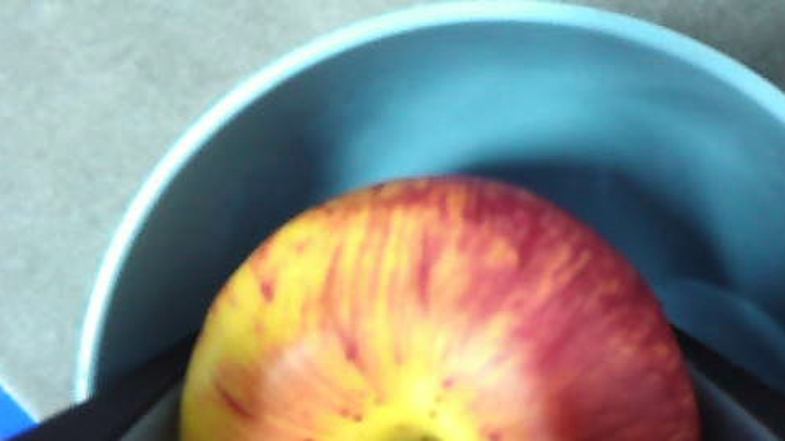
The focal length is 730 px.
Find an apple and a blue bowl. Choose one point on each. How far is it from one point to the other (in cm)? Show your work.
Apple: at (435, 352), depth ~ 8.4 cm
Blue bowl: at (763, 235), depth ~ 12.4 cm
Offset across the image ~ 5.6 cm
Depth offset = 12.4 - 8.4 = 4.0 cm
Straight-line distance = sqrt(offset across the image**2 + depth offset**2) = sqrt(5.6**2 + 4.0**2) = 6.9 cm
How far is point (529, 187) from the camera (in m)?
0.151
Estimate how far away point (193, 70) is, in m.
0.167
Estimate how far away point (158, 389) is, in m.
0.098
